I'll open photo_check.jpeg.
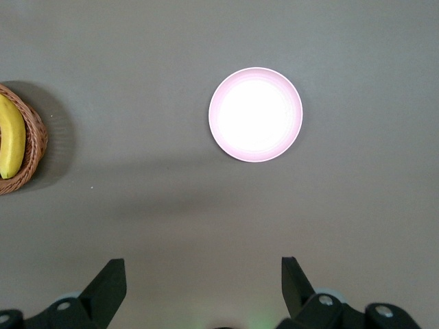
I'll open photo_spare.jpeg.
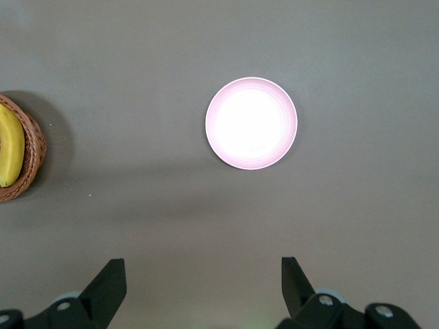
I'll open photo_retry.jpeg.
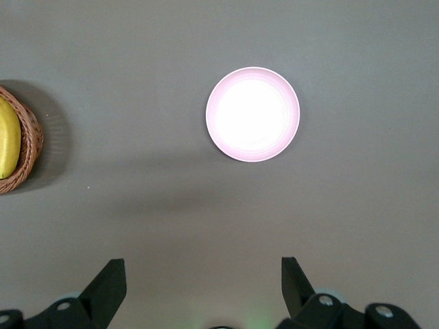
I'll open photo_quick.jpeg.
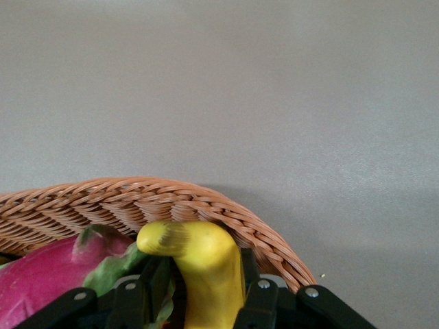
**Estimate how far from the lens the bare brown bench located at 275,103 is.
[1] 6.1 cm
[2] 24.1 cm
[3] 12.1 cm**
[2]

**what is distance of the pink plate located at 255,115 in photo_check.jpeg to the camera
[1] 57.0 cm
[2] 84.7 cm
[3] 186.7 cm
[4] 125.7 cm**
[1]

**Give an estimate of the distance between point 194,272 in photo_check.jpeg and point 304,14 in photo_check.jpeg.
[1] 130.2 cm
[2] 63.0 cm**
[2]

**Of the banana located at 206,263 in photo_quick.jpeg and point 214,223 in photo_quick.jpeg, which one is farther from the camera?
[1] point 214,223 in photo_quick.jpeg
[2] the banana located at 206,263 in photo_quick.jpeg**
[1]

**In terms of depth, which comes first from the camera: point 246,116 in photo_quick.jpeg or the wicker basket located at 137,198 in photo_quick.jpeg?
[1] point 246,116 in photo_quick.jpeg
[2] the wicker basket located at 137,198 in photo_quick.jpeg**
[2]

